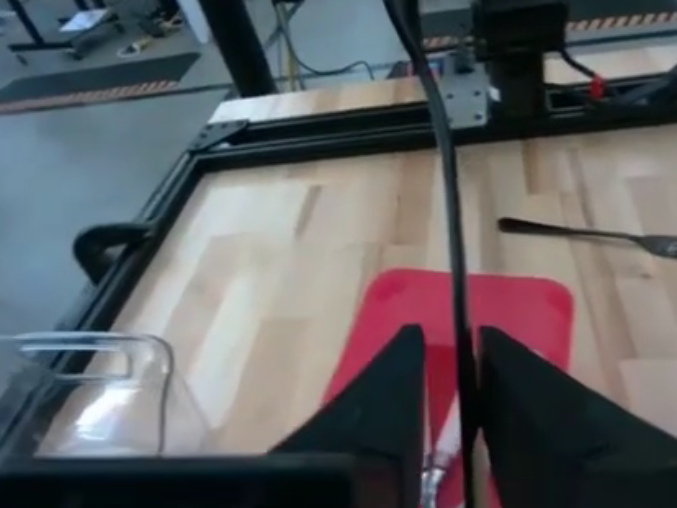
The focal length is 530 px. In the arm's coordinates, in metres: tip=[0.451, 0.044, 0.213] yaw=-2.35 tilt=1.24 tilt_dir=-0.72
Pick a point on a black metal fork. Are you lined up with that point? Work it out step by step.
Black metal fork: at (671, 247)
Where the gripper would land, going straight down: below the picture
Error right in the picture ≈ 0.161 m
Error up in the picture ≈ 0.242 m
Picture right, in the arm's axes = (cos(yaw), sin(yaw)) = (cos(-2.35), sin(-2.35)) = (-0.703, -0.711)
Picture up, in the arm's axes = (-sin(yaw), cos(yaw)) = (0.711, -0.703)
Move = error right · picture right + error up · picture up = 0.161 · (-0.703, -0.711) + 0.242 · (0.711, -0.703) = (0.059, -0.285) m
Target = tip + move = (0.451, 0.044) + (0.059, -0.285) = (0.510, -0.241) m
Length of the move = √(0.059² + (-0.285)²) = 0.291 m
Lined up (within 0.02 m)? 0.291 ≥ 0.02, so no
